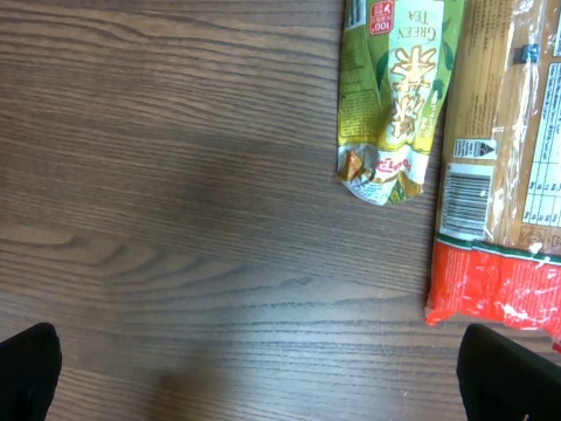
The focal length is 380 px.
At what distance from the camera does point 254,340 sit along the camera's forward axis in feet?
0.961

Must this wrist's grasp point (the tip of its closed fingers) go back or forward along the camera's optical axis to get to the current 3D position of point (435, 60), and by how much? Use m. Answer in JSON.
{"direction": "forward", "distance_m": 0.097}

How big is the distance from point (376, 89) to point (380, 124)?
0.019m

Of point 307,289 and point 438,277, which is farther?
point 307,289

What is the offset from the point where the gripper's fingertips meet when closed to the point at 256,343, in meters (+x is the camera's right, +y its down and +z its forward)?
(-0.011, 0.069, 0.198)

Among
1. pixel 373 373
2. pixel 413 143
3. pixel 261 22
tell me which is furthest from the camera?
pixel 373 373

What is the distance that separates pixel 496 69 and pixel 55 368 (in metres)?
0.233

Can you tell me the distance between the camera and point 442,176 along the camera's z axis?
24.0 cm

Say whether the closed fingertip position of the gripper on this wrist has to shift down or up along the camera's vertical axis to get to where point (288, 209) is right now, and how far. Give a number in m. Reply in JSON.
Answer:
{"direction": "up", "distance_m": 0.034}

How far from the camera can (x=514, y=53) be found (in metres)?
0.199

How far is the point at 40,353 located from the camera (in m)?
0.084

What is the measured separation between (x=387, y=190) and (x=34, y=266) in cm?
27.6

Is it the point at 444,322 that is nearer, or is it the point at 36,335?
the point at 36,335

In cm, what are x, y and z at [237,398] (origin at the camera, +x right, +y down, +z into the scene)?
(-3.5, 15.3, 30.7)

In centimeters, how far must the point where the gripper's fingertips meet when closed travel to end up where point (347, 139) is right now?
17.5

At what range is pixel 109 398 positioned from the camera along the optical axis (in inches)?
12.50

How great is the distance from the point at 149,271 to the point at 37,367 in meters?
0.208

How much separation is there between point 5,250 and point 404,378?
33.1 centimetres

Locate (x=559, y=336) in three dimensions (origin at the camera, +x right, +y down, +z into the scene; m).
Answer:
(0.156, 0.071, 0.224)

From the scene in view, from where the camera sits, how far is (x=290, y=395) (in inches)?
11.92

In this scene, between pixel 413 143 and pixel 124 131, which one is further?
pixel 124 131

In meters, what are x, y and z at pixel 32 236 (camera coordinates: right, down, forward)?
(-0.198, 0.021, 0.286)

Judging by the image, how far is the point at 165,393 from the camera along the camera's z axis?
31.1 centimetres

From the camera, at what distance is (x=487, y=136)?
0.213 m

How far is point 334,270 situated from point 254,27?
172 mm

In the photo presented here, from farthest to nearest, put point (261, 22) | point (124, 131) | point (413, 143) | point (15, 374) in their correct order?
point (124, 131), point (261, 22), point (413, 143), point (15, 374)

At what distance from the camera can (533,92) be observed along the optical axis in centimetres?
19.8
